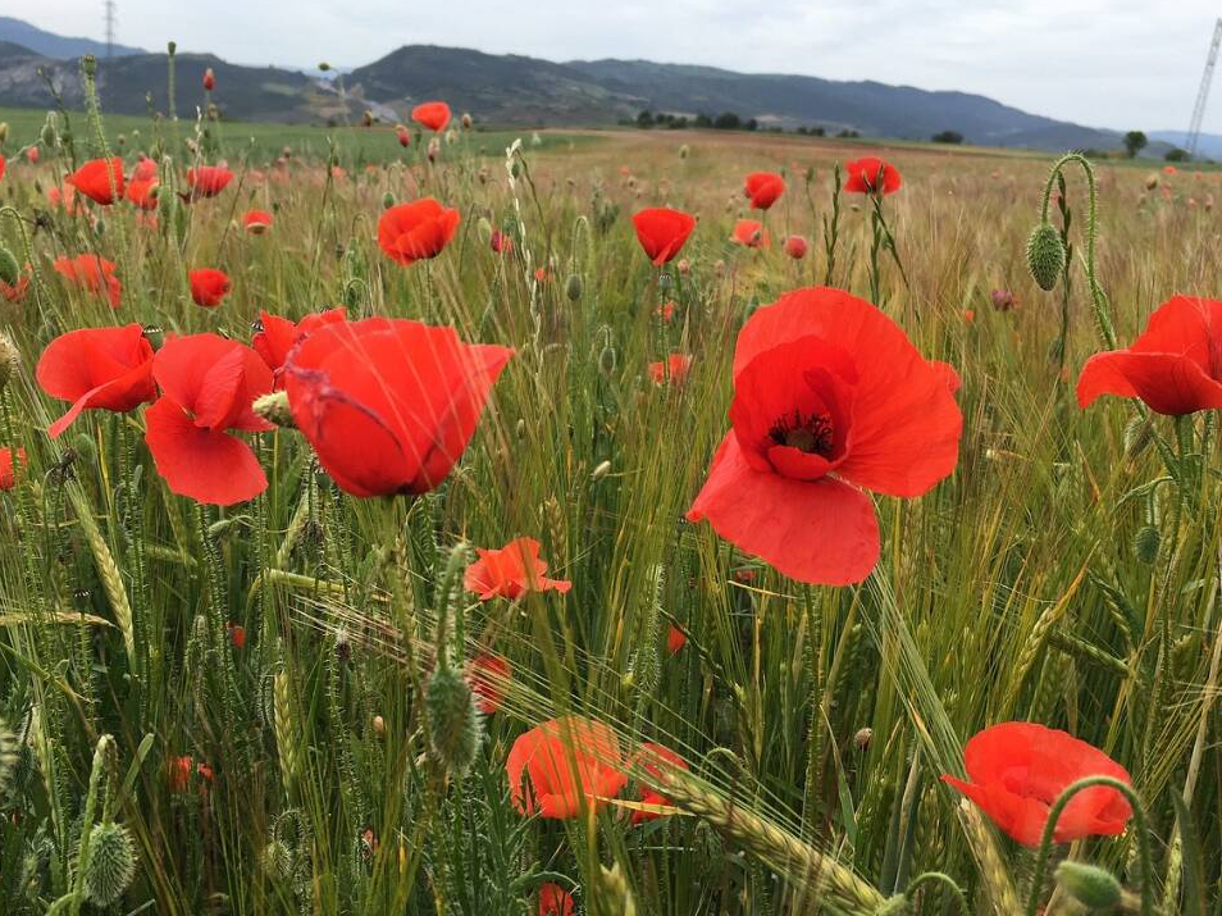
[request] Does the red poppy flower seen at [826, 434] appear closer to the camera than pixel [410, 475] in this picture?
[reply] No.
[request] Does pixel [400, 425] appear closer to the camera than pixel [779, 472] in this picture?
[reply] Yes.
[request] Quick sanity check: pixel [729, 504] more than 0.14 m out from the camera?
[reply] Yes.
